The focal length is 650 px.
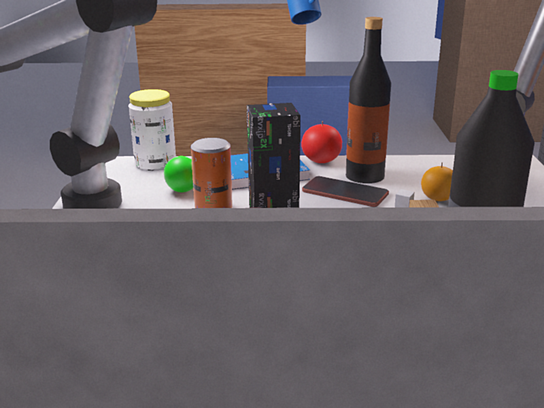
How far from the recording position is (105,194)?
1116 mm

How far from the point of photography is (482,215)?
0.426 metres

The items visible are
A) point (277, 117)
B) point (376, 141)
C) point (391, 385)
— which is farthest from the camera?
point (376, 141)

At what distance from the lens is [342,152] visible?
2.566 m

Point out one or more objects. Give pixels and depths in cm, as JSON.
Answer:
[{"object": "bottle", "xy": [368, 111], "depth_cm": 117.8}, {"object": "phone", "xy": [346, 191], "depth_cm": 118.6}, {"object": "can", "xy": [211, 173], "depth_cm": 107.5}, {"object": "cube", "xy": [403, 198], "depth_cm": 112.6}]

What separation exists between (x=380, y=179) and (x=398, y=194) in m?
0.119

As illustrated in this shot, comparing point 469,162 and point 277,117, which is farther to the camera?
point 277,117

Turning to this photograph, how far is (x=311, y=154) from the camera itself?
4.281 ft

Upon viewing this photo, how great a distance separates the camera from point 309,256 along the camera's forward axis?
0.431 metres

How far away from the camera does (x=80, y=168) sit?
107.1 cm

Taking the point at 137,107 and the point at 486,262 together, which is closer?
the point at 486,262

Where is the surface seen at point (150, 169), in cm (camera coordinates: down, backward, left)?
(-6.9, -129.9, 24.3)

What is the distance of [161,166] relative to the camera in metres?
1.299

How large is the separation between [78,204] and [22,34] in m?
0.292

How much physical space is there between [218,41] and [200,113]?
1.059 ft

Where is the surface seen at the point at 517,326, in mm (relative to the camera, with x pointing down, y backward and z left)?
(85, -453, -171)

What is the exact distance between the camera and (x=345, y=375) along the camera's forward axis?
47.2cm

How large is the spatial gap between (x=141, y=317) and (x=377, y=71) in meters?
0.823
